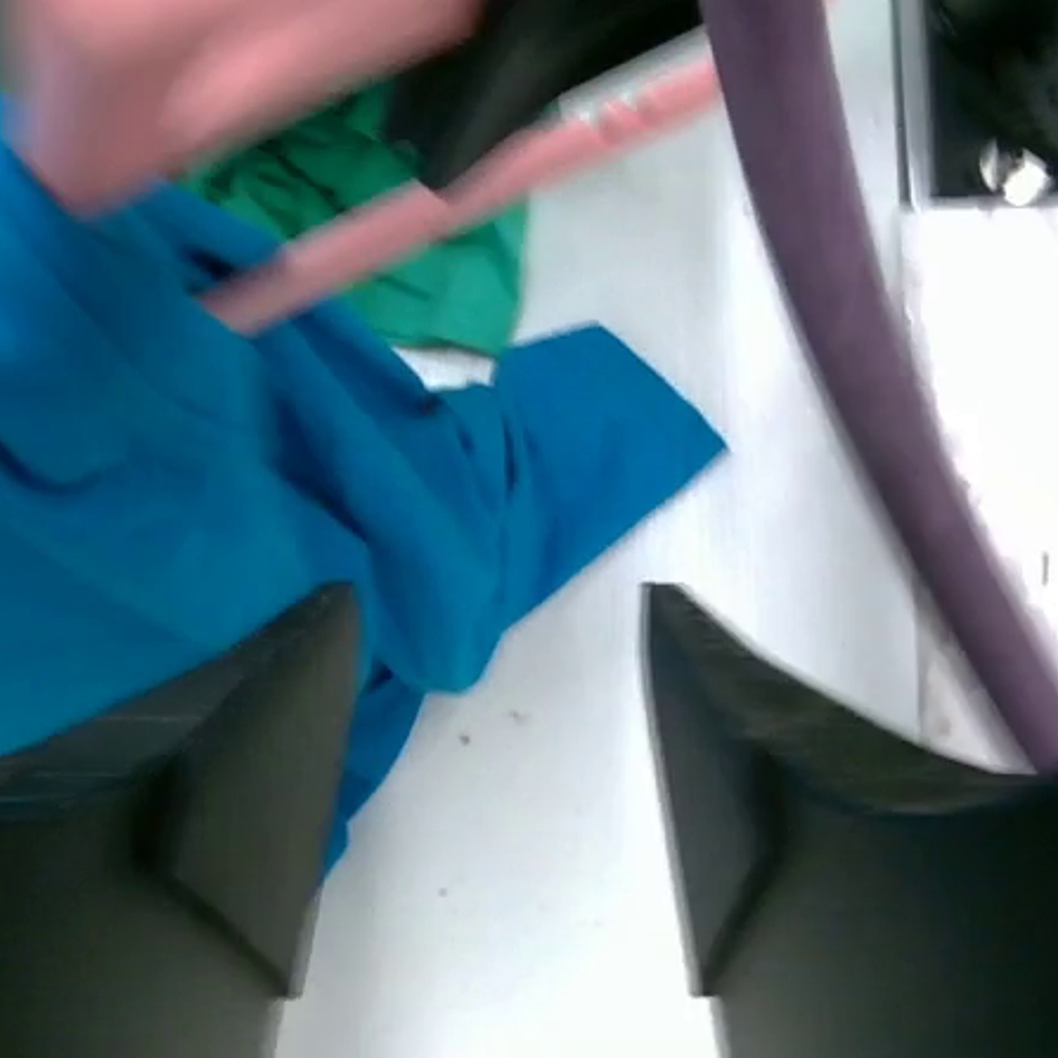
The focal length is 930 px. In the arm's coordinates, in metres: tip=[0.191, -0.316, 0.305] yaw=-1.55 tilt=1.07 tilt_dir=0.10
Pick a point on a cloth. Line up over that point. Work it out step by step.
Cloth: pixel (457, 294)
Where the gripper would land: (610, 641)
Gap right in the picture ≈ -0.070 m
Gap up in the picture ≈ 0.167 m
Picture right, in the arm's axes = (cos(yaw), sin(yaw)) = (cos(-1.55), sin(-1.55)) = (0.021, -1.000)
Picture up, in the arm's axes = (-sin(yaw), cos(yaw)) = (1.000, 0.021)
Move = gap right * picture right + gap up * picture up = -0.070 * (0.021, -1.000) + 0.167 * (1.000, 0.021) = (0.166, 0.074) m
New position = tip + move = (0.191, -0.316) + (0.166, 0.074) = (0.357, -0.242) m
Length of the move = sqrt(0.166^2 + 0.074^2) = 0.182 m
Already lined up (within 0.02 m)? 0.182 >= 0.02, so no
